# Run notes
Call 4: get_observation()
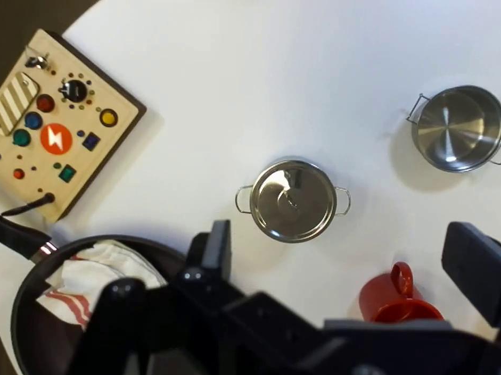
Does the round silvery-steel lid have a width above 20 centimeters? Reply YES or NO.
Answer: NO
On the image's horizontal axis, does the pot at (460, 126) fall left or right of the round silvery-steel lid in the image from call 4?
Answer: Right
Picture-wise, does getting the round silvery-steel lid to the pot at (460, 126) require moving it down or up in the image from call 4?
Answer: Up
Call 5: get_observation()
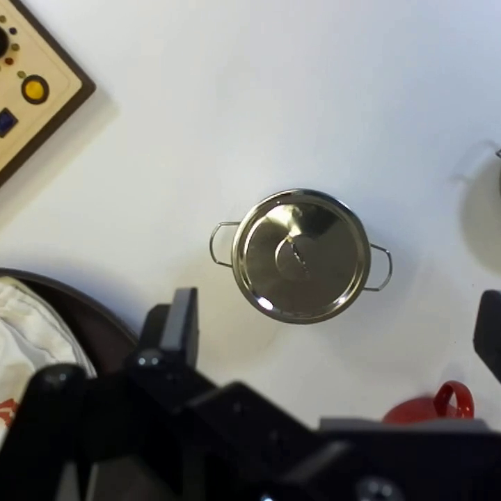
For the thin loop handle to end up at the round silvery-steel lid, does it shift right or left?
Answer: Left
